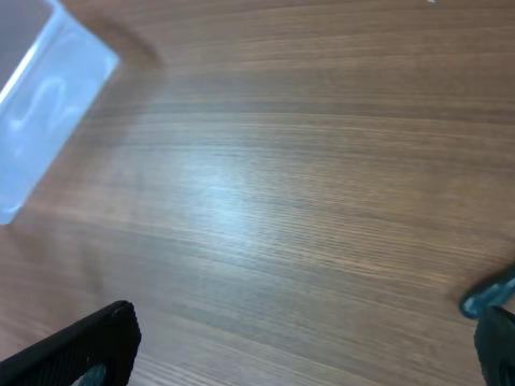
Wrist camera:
Question: What is the fingertip distance to the black-handled screwdriver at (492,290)?
1. 0.101 m
2. 0.221 m
3. 0.046 m
Answer: 2

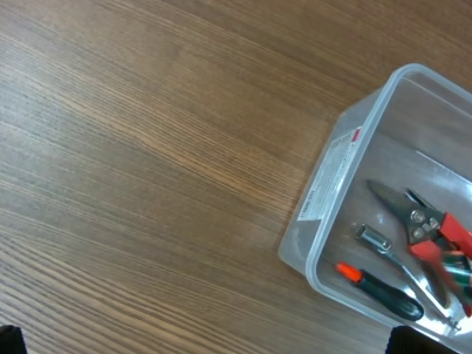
Question: What is the fingertip distance to the black-handled screwdriver?
1. 0.573 m
2. 0.329 m
3. 1.739 m
4. 0.999 m
Answer: 2

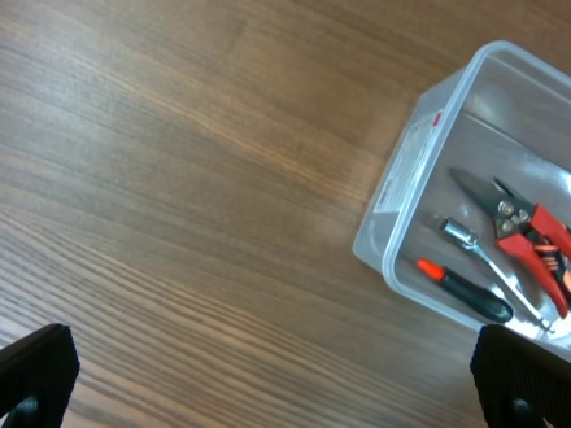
Question: What is the fingertip distance to the black-handled screwdriver?
1. 0.585 m
2. 0.323 m
Answer: 2

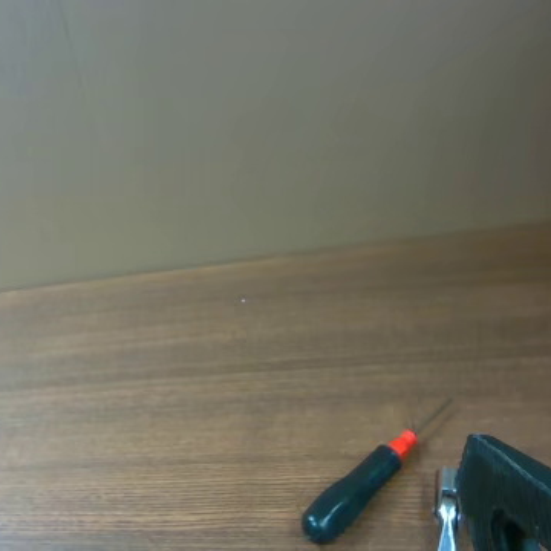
Question: What is the fingertip distance to the black-handled screwdriver?
1. 0.138 m
2. 0.087 m
3. 0.342 m
4. 0.217 m
Answer: 4

